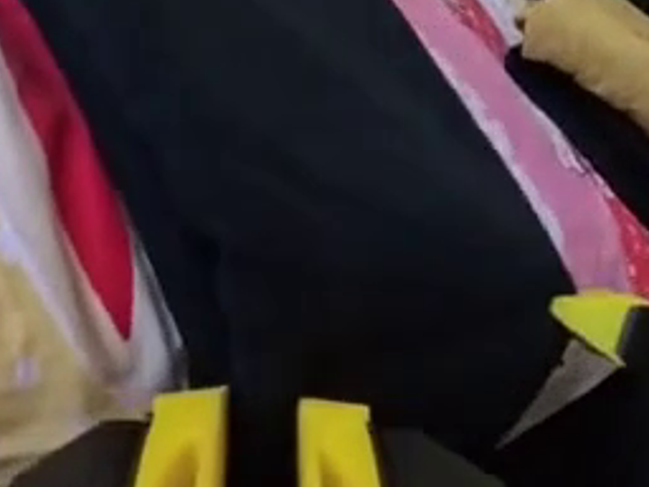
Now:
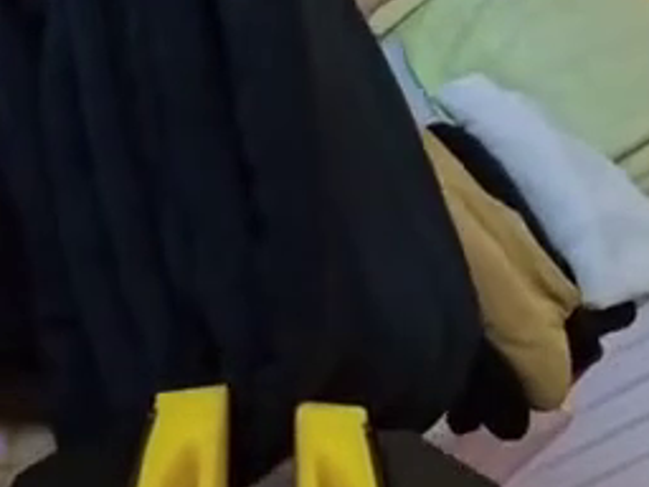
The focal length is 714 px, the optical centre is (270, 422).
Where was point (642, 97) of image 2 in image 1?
out of view
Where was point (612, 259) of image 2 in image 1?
out of view
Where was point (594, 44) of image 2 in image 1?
out of view
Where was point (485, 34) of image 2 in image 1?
out of view
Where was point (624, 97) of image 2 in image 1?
out of view
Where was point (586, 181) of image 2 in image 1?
out of view
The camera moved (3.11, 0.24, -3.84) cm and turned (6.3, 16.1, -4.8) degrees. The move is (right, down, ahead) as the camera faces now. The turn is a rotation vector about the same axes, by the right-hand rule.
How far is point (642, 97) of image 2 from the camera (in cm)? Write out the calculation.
Match in image 1: out of view, so can't triangulate
Estimated depth ~ 205.1 cm
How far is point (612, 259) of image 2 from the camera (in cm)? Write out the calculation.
Match in image 1: out of view, so can't triangulate
Estimated depth ~ 91.4 cm
